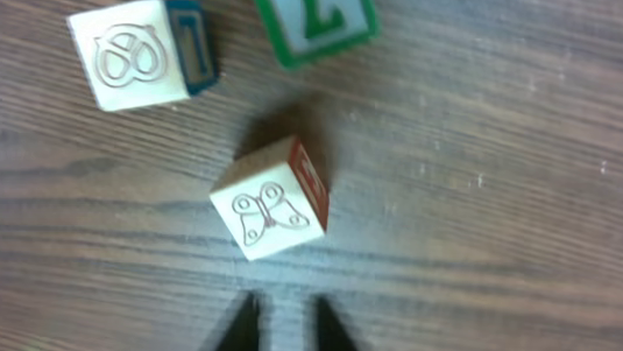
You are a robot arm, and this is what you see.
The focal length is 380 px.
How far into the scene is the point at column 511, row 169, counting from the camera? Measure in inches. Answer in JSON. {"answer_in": 5.6}
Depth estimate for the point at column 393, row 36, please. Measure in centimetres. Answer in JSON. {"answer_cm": 12.8}
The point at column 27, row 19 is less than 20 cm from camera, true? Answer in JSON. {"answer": true}
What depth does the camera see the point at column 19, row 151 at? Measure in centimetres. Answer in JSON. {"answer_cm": 15.8}
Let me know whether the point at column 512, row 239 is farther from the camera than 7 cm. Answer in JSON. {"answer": true}
